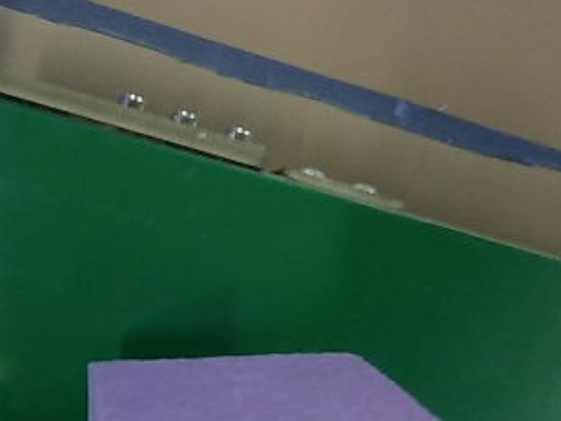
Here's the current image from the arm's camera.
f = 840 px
Which is nearer to us in this shot, point <481, 70> or point <163, 350>?
Answer: Point <163, 350> is closer to the camera.
Which is nearer to us in this shot, point <0, 215> or point <113, 97>?
Answer: Point <0, 215> is closer to the camera.
Measure point <113, 97> to point <294, 283>, straight line.
Answer: My estimate is 3.9 in.
